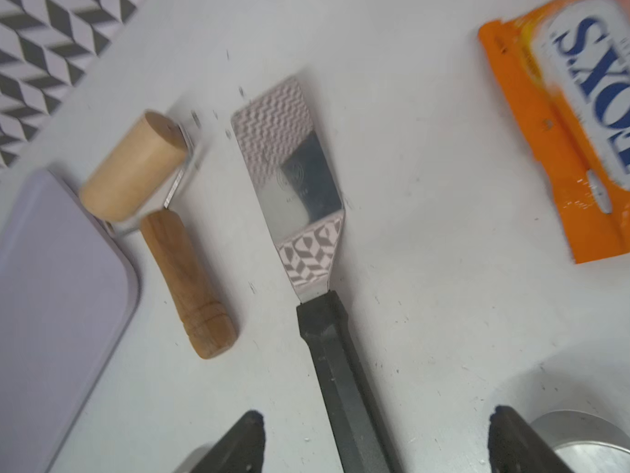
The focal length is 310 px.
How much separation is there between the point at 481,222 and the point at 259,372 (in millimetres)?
178

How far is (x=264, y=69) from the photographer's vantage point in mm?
259

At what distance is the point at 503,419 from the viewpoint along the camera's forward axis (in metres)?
0.067

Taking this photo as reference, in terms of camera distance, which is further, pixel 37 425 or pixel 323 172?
pixel 37 425

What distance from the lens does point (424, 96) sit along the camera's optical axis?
0.641 ft

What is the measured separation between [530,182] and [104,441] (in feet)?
1.259

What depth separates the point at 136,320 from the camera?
0.291 metres

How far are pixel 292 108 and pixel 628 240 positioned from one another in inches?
8.21

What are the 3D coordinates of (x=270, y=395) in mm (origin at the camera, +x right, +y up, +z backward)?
(-29, -105, -221)

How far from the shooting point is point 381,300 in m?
0.193

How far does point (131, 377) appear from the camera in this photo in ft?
0.936

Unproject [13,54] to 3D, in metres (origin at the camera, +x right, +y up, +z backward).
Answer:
(-0.310, 0.176, -0.359)

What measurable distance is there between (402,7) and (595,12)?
114 mm

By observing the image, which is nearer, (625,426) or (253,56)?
(625,426)

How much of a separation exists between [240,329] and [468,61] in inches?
9.16

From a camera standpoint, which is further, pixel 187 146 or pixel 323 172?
pixel 187 146

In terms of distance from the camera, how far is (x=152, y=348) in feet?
0.911

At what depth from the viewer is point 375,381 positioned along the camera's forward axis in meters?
0.190

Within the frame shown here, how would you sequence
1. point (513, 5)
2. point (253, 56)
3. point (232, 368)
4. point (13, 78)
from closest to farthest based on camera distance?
1. point (513, 5)
2. point (232, 368)
3. point (253, 56)
4. point (13, 78)

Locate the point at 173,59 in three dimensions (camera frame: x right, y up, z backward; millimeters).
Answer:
(-133, 159, -315)

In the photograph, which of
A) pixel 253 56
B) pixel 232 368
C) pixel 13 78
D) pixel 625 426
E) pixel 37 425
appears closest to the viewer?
pixel 625 426

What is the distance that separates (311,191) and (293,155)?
0.094 feet

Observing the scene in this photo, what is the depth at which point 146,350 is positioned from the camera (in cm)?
28.1
